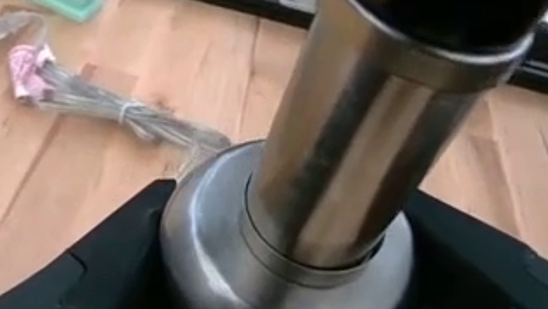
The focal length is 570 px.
- What distance is the point at column 250, row 206 from the camera at, in inches? Leave out the unit.
= 3.2
- please estimate depth for the point at column 318, row 72
(in inches) Leave out the unit.
= 2.4
- please estimate depth for the point at column 163, row 65
(in inches) Leave out the unit.
= 15.9
- Camera distance of the point at column 100, row 236, in inches? Leave out the unit.
= 3.1
- camera distance: the point at column 138, row 274 less than the point at column 438, row 166? True or false?
= true
- Range to the point at column 112, row 86, in inches? Leave out the unit.
= 14.9
